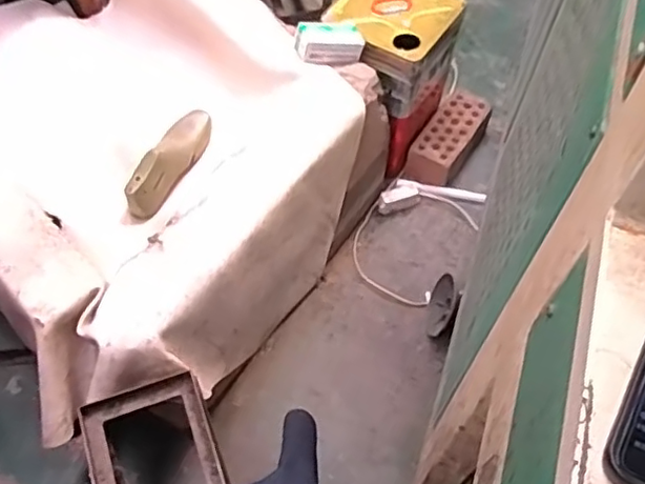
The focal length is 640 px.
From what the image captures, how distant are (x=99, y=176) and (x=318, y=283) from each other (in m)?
0.52

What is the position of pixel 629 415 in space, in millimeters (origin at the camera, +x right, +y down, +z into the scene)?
(152, 87, 320)

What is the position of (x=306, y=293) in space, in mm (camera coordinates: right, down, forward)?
(-38, 114, 1362)

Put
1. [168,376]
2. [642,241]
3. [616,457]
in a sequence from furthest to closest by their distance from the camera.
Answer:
[168,376], [642,241], [616,457]

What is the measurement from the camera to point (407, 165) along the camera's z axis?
1561 millimetres

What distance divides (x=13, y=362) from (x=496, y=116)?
1.29m

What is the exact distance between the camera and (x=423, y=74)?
136.7 cm

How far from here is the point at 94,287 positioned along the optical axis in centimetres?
100.0

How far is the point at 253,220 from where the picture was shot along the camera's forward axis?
1.09m

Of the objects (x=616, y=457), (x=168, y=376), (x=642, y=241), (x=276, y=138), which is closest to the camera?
(x=616, y=457)

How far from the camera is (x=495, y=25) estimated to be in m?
1.87

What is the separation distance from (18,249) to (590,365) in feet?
3.11

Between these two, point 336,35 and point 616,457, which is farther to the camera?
point 336,35

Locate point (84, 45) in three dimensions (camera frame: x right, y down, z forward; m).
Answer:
(-0.574, -0.460, 1.556)

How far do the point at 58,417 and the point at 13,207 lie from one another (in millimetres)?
363

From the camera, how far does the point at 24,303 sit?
981mm

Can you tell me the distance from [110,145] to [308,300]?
1.755ft

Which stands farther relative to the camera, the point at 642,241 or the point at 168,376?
the point at 168,376

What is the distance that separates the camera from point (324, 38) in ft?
4.19

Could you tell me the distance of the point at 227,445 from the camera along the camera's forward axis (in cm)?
120.3

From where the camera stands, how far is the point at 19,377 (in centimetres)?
126.6

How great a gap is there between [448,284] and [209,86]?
657 millimetres

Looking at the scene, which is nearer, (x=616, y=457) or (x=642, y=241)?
(x=616, y=457)
